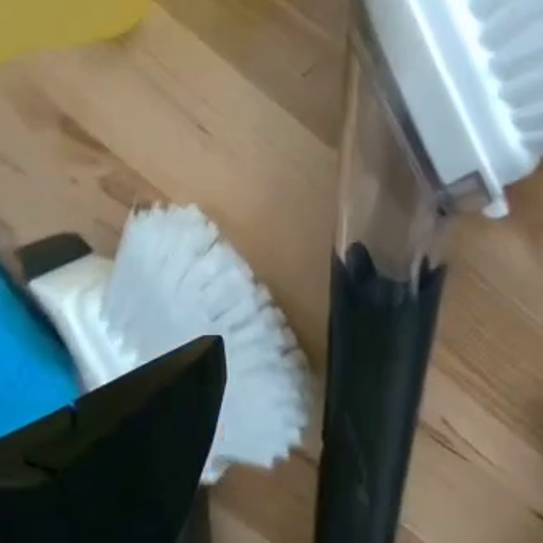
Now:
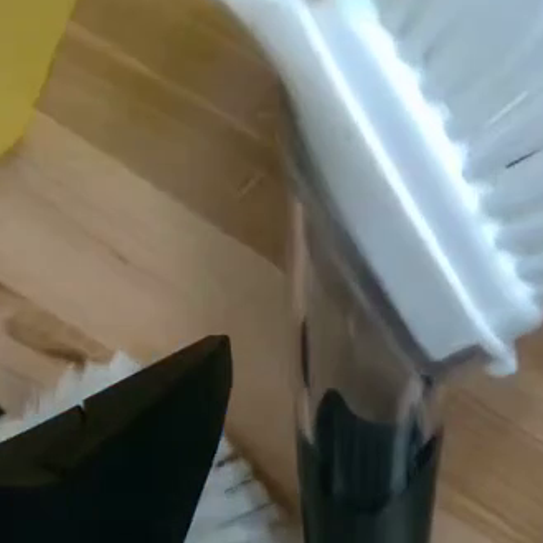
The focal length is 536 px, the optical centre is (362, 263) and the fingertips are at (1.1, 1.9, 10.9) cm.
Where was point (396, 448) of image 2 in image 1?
[411, 270]
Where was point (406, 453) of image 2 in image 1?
[418, 274]
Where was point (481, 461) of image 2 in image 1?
[472, 325]
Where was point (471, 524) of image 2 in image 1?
[458, 382]
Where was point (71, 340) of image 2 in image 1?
[152, 198]
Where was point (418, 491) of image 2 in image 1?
[423, 305]
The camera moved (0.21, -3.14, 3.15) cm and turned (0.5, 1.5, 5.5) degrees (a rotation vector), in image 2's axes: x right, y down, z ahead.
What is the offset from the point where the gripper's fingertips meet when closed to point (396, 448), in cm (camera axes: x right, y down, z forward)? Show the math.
In image 1: (411, 270)
Lens distortion: small
Corrected for the turn = (411, 270) rotated by (-0.5, -1.5, -5.5) degrees = (398, 271)
Parallax in y = 271 - 448 = -177 px
Pixels from centre = 271 - 263 = 8 px
Depth = (focal length * move down - pixels from centre * move ahead) / parallax = (536 * (-3.14) - 8 * 3.15) / (-177) = (-1683.04 - 25.2) / (-177) = -1708.24 / (-177) = 9.7 cm
Right of the camera = (x - centre x) * depth / focal length = (396 - 362) * 9.7 / 536 = 0.6 cm
Down from the camera = (y - centre y) * depth / focal length = (448 - 263) * 9.7 / 536 = 3.3 cm
From the fingertips = (right, down, depth) - fingertips = (0.6, 3.3, 9.7) - (1.1, 1.9, 10.9) = (-0.5, 1.4, -1.2) cm
Would closing now pinch that exact spot? yes
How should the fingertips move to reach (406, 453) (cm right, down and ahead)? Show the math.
In image 1: (418, 274)
Lens distortion: small
Corrected for the turn = (418, 274) rotated by (-0.5, -1.5, -5.5) degrees = (405, 274)
Parallax in y = 274 - 453 = -179 px
Pixels from centre = 274 - 263 = 11 px
Depth = (focal length * move down - pixels from centre * move ahead) / parallax = (536 * (-3.14) - 11 * 3.15) / (-179) = (-1683.04 - 34.65) / (-179) = -1717.69 / (-179) = 9.6 cm
Right of the camera = (x - centre x) * depth / focal length = (406 - 362) * 9.6 / 536 = 0.8 cm
Down from the camera = (y - centre y) * depth / focal length = (453 - 263) * 9.6 / 536 = 3.4 cm
From the fingertips = (right, down, depth) - fingertips = (0.8, 3.4, 9.6) - (1.1, 1.9, 10.9) = (-0.3, 1.5, -1.3) cm
Would closing now pinch that exact spot? yes
